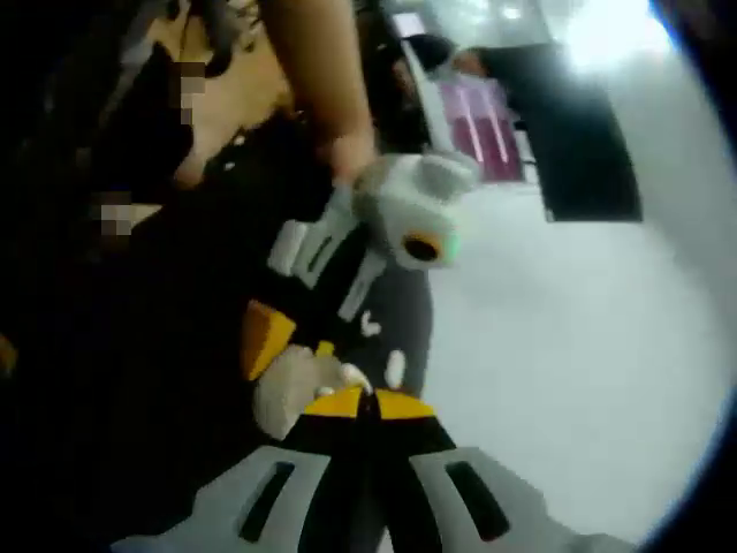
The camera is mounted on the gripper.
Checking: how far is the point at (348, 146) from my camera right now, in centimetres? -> 17.8 centimetres or so.
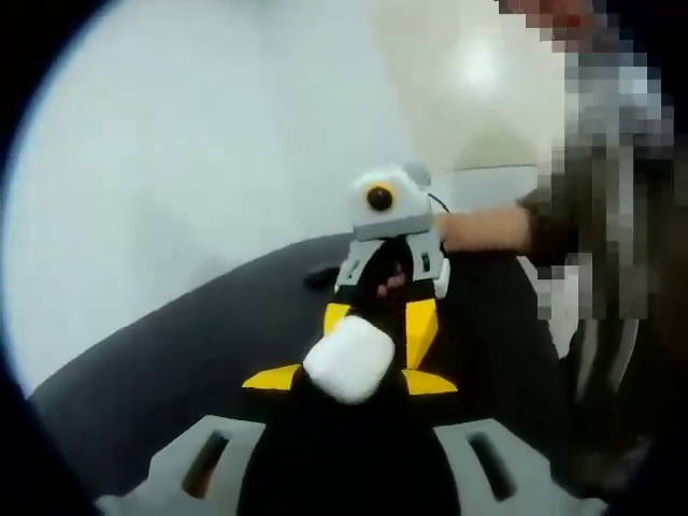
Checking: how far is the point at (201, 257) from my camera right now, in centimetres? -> 55.0 centimetres or so.
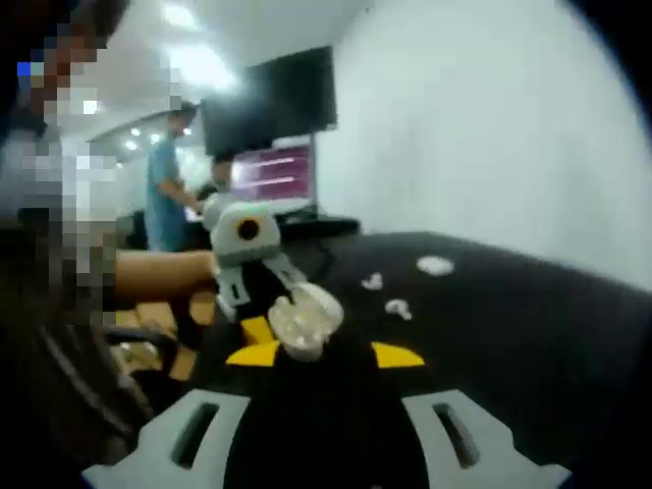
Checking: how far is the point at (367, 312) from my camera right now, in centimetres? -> 23.0 centimetres or so.
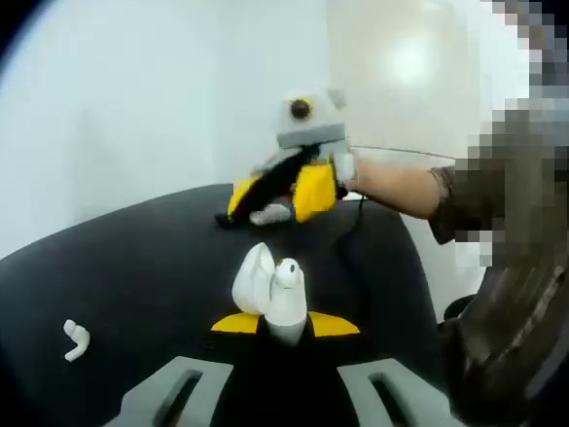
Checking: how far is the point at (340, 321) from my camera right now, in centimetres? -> 9.0 centimetres or so.
